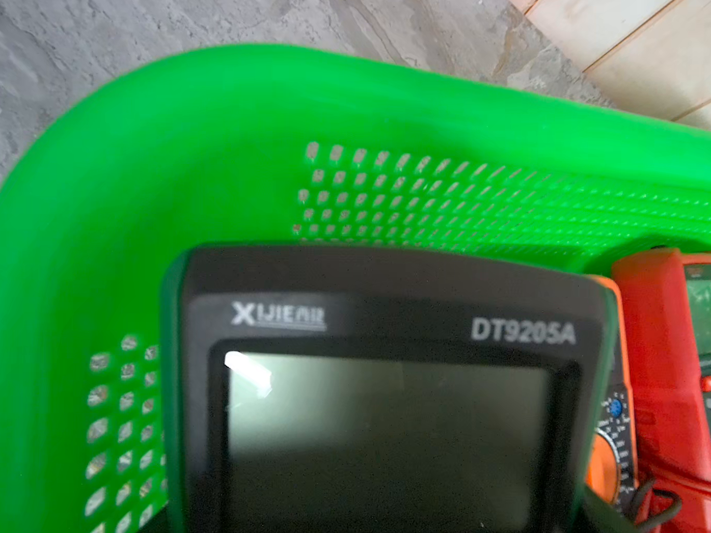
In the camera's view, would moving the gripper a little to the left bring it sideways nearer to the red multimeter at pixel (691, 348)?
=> no
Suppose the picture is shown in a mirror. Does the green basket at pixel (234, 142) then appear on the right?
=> yes
